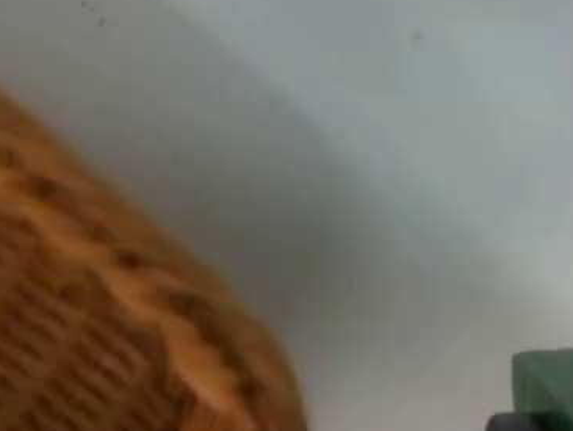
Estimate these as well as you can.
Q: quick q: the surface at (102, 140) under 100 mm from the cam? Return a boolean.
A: false
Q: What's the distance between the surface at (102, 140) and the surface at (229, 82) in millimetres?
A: about 39 mm
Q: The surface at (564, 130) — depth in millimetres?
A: about 246 mm
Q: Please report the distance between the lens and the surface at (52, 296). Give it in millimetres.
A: about 258 mm
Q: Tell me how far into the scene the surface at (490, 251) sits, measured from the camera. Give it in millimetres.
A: about 249 mm
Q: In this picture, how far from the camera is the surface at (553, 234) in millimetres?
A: about 246 mm
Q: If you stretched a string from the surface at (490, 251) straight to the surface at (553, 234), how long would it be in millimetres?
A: about 17 mm
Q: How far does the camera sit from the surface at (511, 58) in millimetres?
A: about 249 mm
